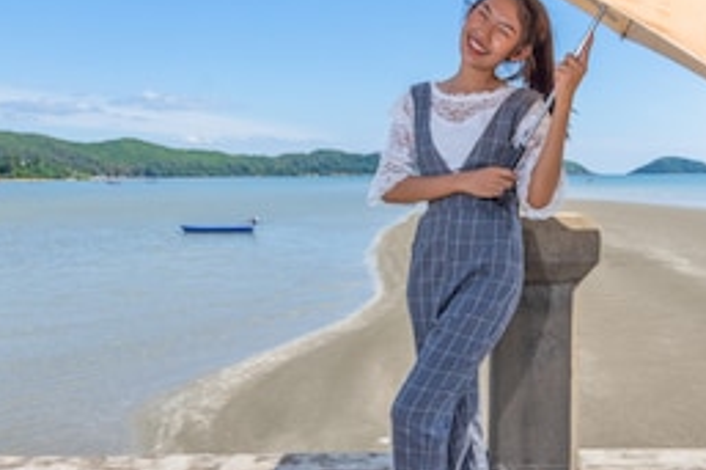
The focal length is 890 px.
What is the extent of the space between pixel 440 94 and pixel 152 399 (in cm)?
805

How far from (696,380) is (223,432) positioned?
195 inches

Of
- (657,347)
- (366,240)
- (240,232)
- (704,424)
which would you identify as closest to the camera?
(704,424)

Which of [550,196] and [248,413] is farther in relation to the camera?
[248,413]

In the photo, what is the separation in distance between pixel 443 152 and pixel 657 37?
2.55 ft

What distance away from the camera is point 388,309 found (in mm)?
14964

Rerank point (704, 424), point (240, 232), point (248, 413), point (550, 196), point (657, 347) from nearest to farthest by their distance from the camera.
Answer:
point (550, 196) → point (704, 424) → point (248, 413) → point (657, 347) → point (240, 232)

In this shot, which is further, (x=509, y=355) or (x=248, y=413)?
(x=248, y=413)

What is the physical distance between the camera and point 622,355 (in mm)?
10491

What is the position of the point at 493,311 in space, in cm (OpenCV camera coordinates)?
(46, 25, 287)

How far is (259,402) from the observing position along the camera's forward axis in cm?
953

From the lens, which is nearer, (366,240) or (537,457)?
(537,457)

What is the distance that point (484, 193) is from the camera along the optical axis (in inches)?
111

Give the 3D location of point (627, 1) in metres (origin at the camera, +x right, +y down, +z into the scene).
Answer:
(0.78, -0.66, 2.47)

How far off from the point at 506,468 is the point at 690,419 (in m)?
5.32

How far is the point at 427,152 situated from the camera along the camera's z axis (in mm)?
2974

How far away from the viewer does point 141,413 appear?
969 centimetres

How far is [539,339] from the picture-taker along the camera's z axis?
10.3 feet

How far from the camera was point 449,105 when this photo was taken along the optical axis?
2.97 m

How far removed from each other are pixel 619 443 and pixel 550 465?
435 centimetres

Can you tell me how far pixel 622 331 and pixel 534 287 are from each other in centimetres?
947

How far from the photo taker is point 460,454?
299 cm

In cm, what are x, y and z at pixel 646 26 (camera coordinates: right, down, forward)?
(83, -59, 244)
